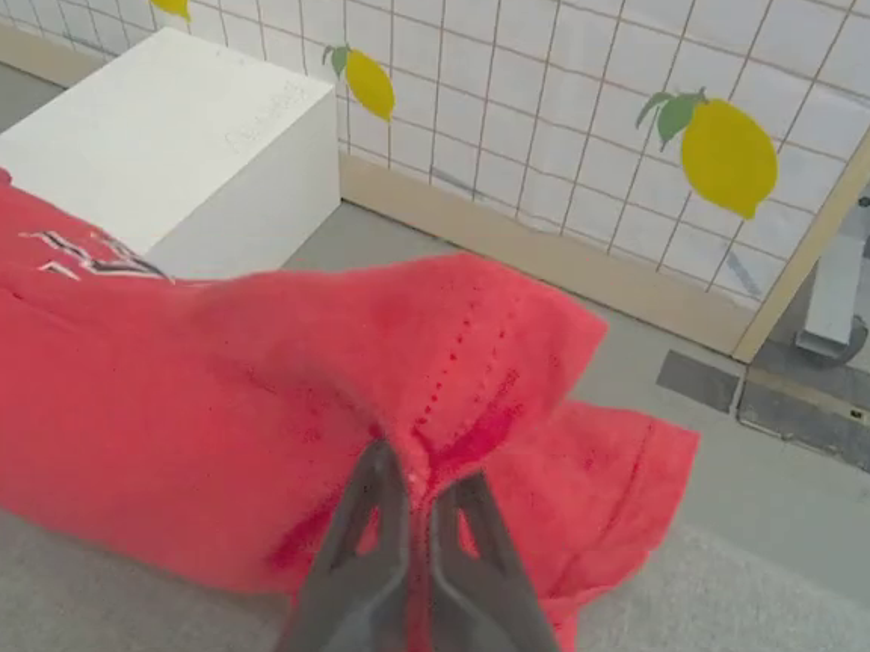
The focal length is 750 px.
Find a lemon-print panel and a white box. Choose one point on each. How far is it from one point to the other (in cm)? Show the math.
Lemon-print panel: at (635, 2), depth ≈ 56.0 cm
White box: at (182, 154), depth ≈ 68.4 cm
Offset across the image ≈ 38.5 cm
Depth offset = 68.4 − 56.0 = 12.4 cm
Straight-line distance = √(offset across the image² + depth offset²) = √(38.5² + 12.4²) = 40.4 cm
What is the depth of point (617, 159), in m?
0.661
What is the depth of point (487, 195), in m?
0.759
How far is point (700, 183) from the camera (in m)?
0.637
